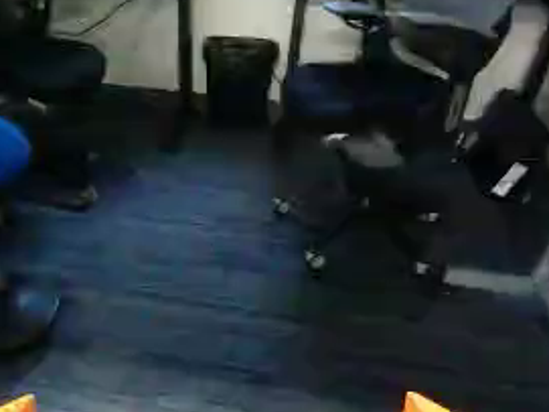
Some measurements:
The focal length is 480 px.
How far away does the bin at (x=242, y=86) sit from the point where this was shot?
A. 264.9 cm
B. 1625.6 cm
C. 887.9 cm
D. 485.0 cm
A. 264.9 cm
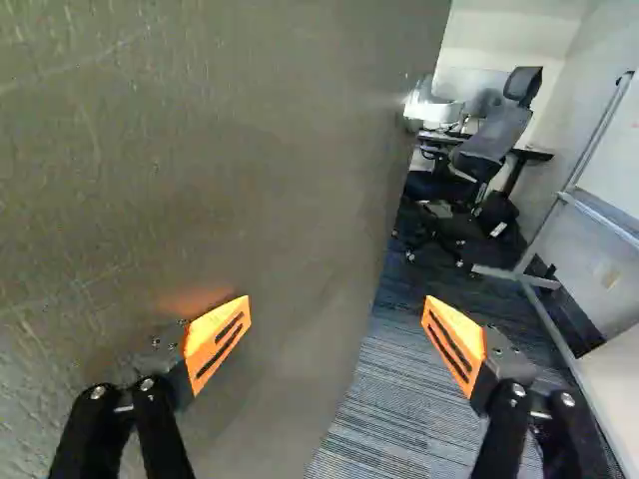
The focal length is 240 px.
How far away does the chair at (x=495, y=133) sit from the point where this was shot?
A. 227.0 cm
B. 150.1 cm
B. 150.1 cm
